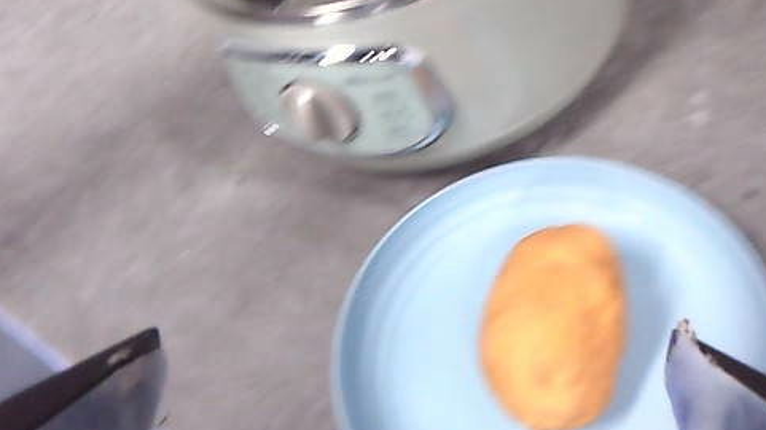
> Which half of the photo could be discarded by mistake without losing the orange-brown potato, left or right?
left
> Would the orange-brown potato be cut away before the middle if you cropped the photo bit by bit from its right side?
yes
